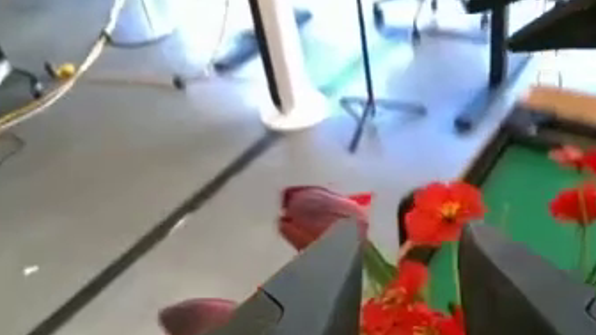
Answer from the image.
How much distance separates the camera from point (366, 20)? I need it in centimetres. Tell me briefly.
Roughly 318 centimetres from the viewpoint.
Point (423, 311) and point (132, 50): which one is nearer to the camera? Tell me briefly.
It's point (423, 311).
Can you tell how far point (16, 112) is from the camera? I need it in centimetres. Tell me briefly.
300 centimetres or so.
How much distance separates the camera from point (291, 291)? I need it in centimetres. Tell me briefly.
8 centimetres from the camera.
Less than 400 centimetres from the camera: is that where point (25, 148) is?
yes
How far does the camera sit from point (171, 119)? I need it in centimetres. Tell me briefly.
272 centimetres or so.
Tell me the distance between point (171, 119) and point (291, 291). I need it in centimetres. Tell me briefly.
About 271 centimetres.
